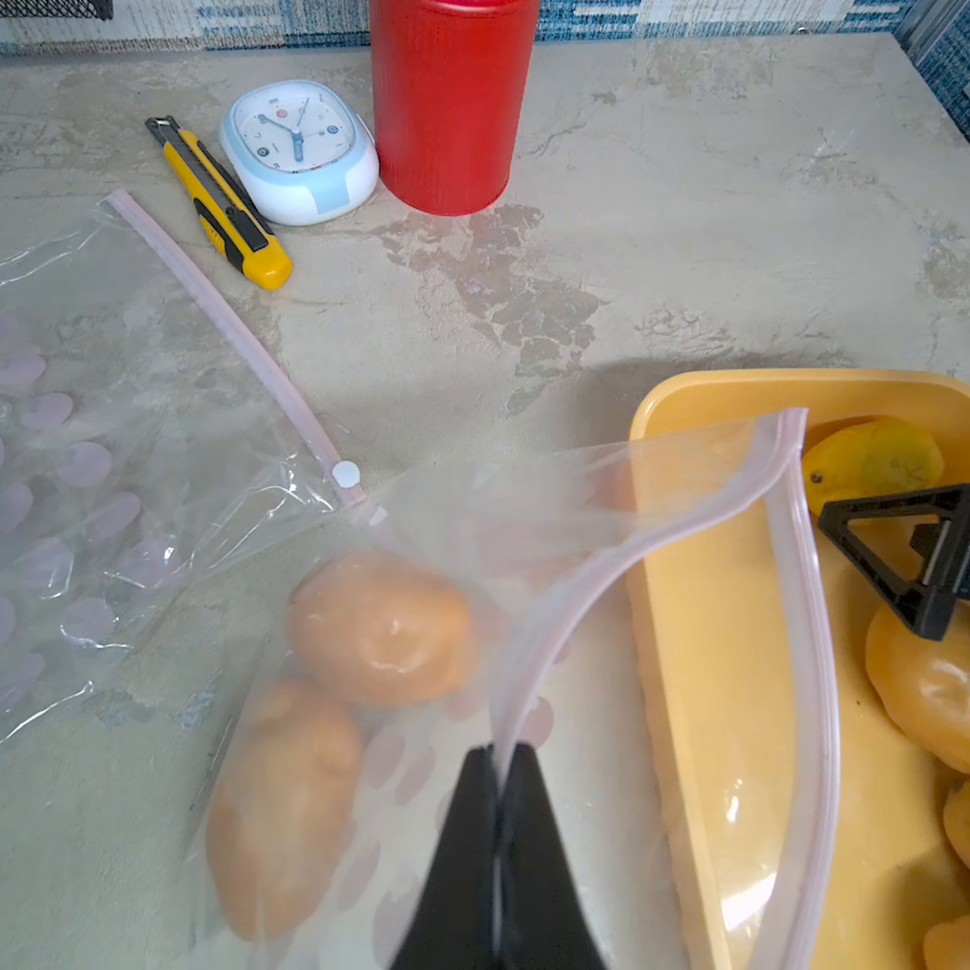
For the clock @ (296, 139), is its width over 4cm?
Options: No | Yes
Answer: Yes
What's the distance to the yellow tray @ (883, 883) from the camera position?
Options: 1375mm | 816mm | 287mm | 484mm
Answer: 287mm
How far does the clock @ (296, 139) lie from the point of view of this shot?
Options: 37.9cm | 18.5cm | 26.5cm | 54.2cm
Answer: 37.9cm
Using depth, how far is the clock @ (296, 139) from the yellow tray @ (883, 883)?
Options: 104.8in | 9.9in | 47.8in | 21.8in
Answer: 21.8in
